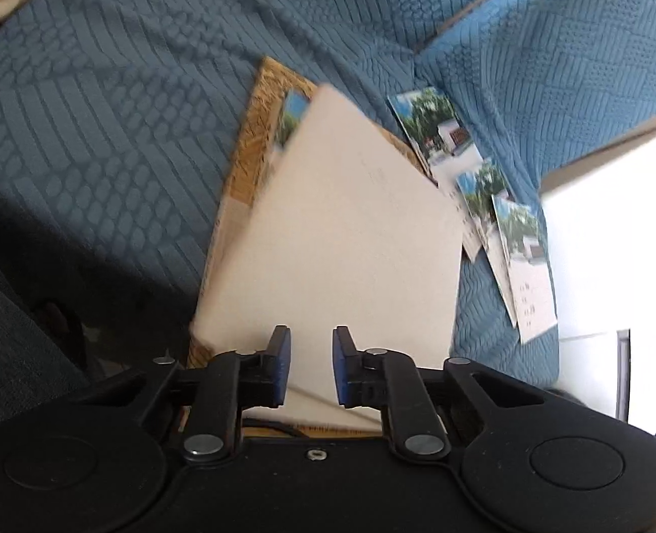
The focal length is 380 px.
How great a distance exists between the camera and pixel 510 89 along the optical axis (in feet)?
1.59

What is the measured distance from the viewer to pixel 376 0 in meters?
0.38

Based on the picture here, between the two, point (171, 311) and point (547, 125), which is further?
point (547, 125)

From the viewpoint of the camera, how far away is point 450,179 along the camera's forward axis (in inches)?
16.20

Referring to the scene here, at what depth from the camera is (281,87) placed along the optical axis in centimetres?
27.7

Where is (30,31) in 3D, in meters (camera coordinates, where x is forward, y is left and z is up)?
(0.156, 0.203, 0.158)

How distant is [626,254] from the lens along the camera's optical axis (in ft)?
1.78

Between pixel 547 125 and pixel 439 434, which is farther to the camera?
pixel 547 125

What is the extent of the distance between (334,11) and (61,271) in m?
0.39

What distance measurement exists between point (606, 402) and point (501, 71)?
0.58 meters

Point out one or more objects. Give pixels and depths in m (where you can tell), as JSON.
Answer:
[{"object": "white booklet", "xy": [343, 239]}, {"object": "gold-edged book", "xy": [257, 138], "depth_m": 0.247}, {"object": "photo cards", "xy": [489, 189], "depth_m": 0.470}, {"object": "blue back cushion", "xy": [570, 52], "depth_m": 0.407}]

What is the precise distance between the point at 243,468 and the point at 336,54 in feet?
1.19

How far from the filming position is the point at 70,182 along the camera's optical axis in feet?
0.56

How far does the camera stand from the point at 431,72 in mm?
453

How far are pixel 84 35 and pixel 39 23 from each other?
0.04 meters

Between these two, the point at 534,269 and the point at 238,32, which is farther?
the point at 534,269

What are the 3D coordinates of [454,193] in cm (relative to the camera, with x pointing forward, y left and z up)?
(41.1, -14.7, 8.3)

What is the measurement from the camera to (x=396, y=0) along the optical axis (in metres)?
0.38
